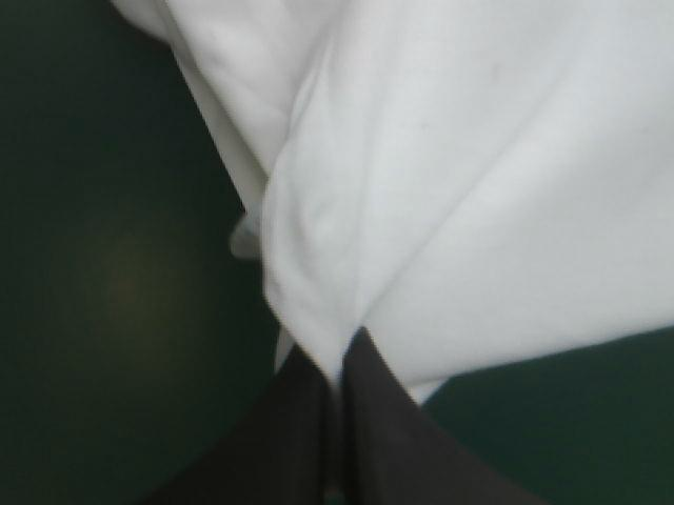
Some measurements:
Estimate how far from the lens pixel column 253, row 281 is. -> 19.8 centimeters
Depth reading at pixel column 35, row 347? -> 20.4 centimeters
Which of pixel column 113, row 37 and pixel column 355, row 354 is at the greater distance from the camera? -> Pixel column 113, row 37
